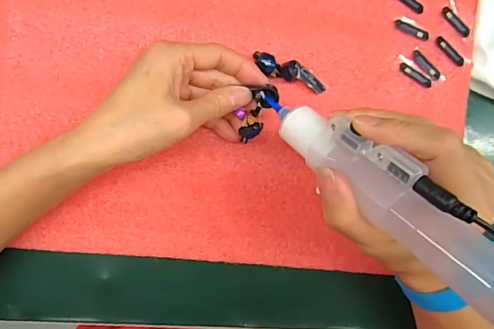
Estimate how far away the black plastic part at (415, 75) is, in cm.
30.1
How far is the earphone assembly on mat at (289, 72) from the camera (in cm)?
29.3
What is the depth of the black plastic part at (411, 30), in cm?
30.1
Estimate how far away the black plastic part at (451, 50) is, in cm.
30.0
